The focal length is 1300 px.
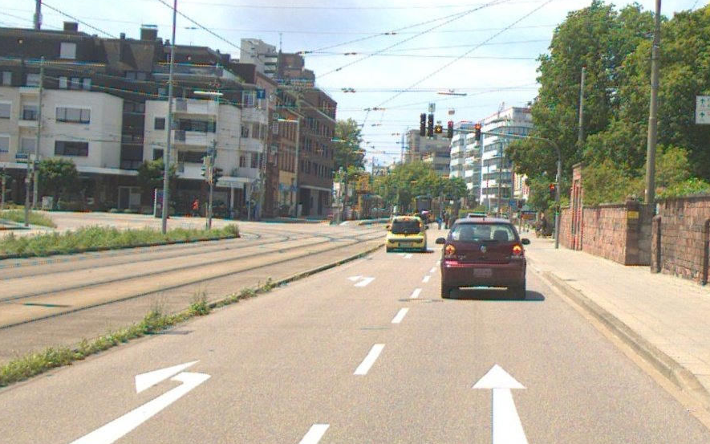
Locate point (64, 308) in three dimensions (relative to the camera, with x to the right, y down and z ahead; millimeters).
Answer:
(-4126, 1189, 19308)

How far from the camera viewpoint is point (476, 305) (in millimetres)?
21771

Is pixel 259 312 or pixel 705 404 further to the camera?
pixel 259 312

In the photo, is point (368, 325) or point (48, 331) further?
point (368, 325)

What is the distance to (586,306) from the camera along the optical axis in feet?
70.7

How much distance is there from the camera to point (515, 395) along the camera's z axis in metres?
11.0

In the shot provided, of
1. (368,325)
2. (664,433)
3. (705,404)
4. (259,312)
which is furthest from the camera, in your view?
(259,312)

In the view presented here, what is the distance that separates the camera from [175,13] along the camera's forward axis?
51.3 meters

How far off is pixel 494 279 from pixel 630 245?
18498 millimetres

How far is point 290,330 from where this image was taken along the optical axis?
1703 centimetres

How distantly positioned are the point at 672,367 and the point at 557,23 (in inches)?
2664

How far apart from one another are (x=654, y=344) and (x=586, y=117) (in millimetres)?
63201

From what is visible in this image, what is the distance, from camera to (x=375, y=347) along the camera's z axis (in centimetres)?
1495

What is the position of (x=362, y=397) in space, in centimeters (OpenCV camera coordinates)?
(6, 140, 1093)

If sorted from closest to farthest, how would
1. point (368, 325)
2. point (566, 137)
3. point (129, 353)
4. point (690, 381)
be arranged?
point (690, 381) < point (129, 353) < point (368, 325) < point (566, 137)

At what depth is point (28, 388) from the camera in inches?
458

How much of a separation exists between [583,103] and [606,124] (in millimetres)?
1868

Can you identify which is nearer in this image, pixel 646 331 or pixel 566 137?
pixel 646 331

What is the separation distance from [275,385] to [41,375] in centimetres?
229

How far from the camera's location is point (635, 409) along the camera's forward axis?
1023 centimetres

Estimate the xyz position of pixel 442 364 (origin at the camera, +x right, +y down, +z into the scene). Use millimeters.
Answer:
(893, 1387, 13269)

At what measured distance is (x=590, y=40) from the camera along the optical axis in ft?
254

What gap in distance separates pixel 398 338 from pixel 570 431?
273 inches
